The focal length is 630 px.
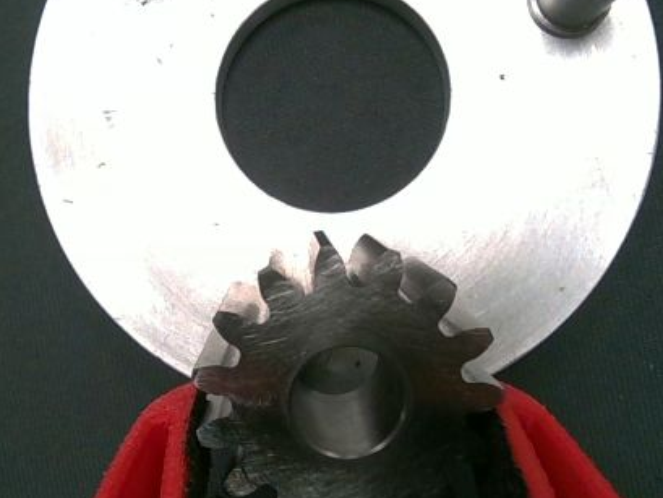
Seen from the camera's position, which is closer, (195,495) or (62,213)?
(195,495)

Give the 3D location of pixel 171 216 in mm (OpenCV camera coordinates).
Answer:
(-35, -7, 135)

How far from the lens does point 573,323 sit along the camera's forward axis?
138 mm

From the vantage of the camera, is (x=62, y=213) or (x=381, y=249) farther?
(x=62, y=213)

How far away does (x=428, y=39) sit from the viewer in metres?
0.138

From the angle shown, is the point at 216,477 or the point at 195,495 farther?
the point at 216,477

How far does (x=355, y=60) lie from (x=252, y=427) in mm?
90

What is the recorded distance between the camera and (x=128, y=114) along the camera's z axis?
0.135 meters

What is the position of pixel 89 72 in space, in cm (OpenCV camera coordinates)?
(-5.4, -3.9, 13.5)

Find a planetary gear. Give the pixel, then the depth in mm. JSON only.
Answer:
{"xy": [346, 396], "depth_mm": 92}

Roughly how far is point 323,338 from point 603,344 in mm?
84

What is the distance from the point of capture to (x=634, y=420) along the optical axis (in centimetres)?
13.8

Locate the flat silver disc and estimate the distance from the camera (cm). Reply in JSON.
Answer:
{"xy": [86, 137], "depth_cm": 13.5}

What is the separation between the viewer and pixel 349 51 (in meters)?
0.141

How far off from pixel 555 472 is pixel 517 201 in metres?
0.067

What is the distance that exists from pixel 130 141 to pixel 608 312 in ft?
0.362

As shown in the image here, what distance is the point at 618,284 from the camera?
0.455 ft

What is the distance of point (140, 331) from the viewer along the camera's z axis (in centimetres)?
13.3

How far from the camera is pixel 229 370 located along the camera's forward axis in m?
0.080
